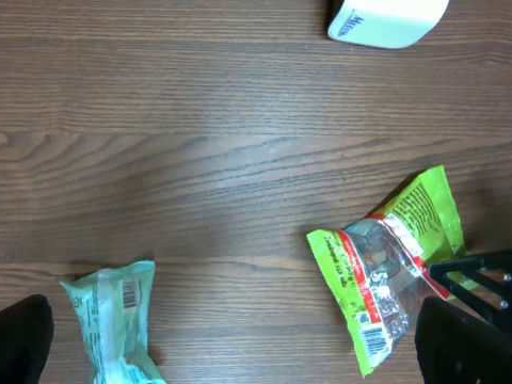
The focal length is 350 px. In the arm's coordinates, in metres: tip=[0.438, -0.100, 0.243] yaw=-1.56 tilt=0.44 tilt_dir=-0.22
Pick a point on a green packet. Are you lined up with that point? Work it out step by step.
Green packet: pixel (376, 256)
Where the gripper would land: (201, 220)
Offset right in the picture ~ 0.165 m
Offset up in the picture ~ -0.032 m
Picture right, in the arm's axes = (cos(yaw), sin(yaw)) = (cos(-1.56), sin(-1.56)) = (0.011, -1.000)
Picture up, in the arm's axes = (-sin(yaw), cos(yaw)) = (1.000, 0.011)
Move = offset right * picture right + offset up * picture up = 0.165 * (0.011, -1.000) + (-0.032) * (1.000, 0.011) = (-0.030, -0.165) m
New position = tip + move = (0.438, -0.100) + (-0.030, -0.165) = (0.408, -0.265) m
Length of the move = sqrt((-0.030)**2 + (-0.165)**2) = 0.168 m
Lined up (within 0.02 m)? 0.168 >= 0.02, so no
